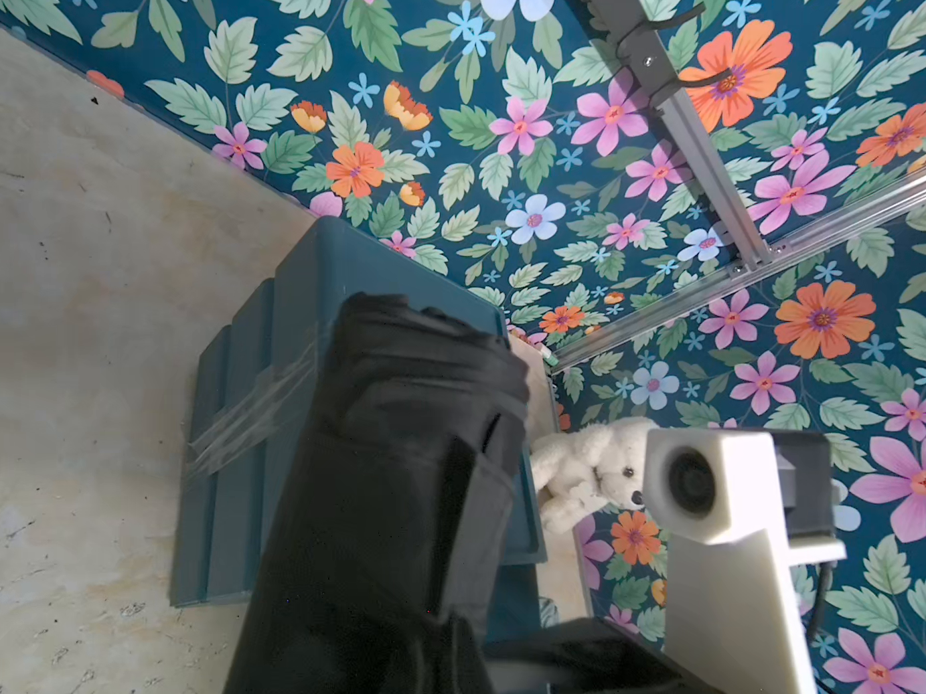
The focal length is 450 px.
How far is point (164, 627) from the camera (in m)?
0.337
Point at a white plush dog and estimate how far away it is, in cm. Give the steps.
Location: (586, 465)
Edge pixels: (588, 426), (607, 505)
Size in the image = √((607 - 588)² + (505 - 426)²) = 81 px
True size ≈ 11.8 cm
Depth = focal length · true size / size in the image = 450 · 11.8 / 81 = 65.6 cm
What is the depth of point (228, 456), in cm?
31.4
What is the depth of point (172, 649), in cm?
33.6
